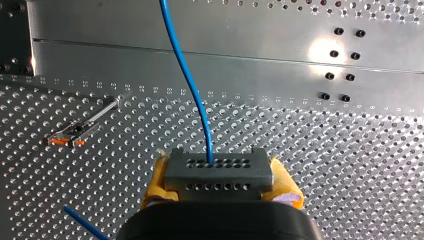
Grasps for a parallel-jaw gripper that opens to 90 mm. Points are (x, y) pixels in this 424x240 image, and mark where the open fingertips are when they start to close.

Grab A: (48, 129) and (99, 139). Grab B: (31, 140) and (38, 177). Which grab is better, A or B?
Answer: A

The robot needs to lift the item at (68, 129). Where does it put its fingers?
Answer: [[73, 155], [75, 108]]

